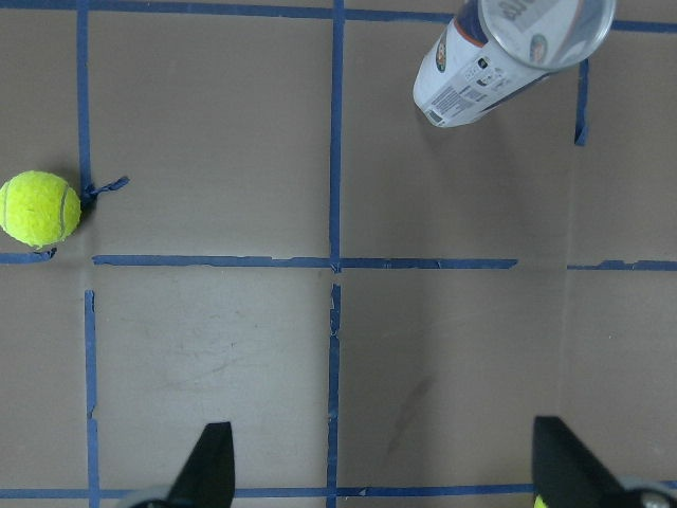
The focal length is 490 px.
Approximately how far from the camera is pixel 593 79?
484 millimetres

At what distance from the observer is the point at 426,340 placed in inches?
19.64

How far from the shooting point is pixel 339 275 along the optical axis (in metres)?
0.489

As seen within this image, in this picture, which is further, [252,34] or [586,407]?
[586,407]

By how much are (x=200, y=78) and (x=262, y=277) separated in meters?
0.199

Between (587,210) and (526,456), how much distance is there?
265 millimetres

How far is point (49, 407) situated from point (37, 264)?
144 millimetres

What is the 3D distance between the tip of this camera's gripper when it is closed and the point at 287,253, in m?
0.336

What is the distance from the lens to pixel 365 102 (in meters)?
0.475

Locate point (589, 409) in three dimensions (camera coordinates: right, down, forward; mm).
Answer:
(260, 164, 515)

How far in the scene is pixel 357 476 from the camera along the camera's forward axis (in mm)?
508

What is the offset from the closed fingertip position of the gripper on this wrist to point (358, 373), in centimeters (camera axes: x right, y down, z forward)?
(0.3, 6.4, 33.8)

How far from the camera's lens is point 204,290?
48.3cm

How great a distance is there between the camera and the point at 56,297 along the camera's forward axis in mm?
476

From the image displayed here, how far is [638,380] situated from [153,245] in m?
0.517

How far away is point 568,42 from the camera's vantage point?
281mm

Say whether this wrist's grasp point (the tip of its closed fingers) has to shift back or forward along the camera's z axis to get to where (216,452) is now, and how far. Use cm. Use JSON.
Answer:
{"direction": "back", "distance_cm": 3.2}

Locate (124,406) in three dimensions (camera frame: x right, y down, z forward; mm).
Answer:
(-219, 154, 489)

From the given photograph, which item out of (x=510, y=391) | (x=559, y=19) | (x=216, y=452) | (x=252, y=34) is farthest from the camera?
(x=510, y=391)

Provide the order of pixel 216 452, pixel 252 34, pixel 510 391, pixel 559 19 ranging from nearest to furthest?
pixel 216 452, pixel 559 19, pixel 252 34, pixel 510 391

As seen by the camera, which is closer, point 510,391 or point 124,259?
point 124,259

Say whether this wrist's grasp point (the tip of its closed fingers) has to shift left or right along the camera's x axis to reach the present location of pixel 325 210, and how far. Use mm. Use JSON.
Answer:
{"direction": "left", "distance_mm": 29}

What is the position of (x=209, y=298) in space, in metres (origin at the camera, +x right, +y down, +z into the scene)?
(-0.132, 0.045, 0.484)

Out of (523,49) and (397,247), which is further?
(397,247)

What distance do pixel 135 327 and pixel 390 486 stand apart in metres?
0.307

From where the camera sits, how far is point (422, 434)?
50.7 cm

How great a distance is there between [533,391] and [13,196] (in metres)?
0.522
